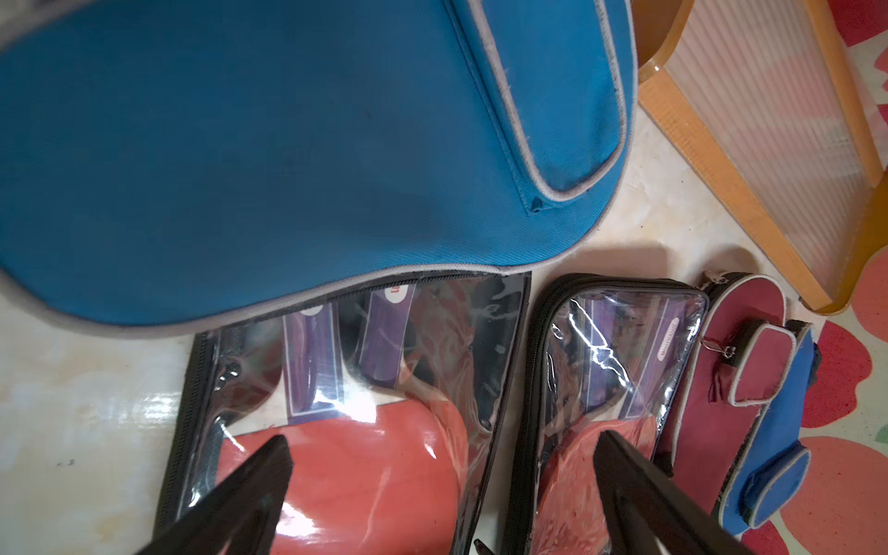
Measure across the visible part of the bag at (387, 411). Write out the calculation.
Actual span ≈ 17.8 cm
Edges: (186, 377), (498, 430)
Span in the image = √((498 − 186)² + (430 − 377)²) = 316 px
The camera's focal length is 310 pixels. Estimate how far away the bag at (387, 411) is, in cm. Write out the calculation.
Distance = focal length × actual span / span in the image = 310 × 17.8 / 316 = 17.5 cm
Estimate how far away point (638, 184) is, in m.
0.254
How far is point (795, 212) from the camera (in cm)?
36.9
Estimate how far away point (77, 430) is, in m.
0.137
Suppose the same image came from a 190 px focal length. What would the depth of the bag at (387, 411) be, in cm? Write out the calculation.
Distance = focal length × actual span / span in the image = 190 × 17.8 / 316 = 10.7 cm
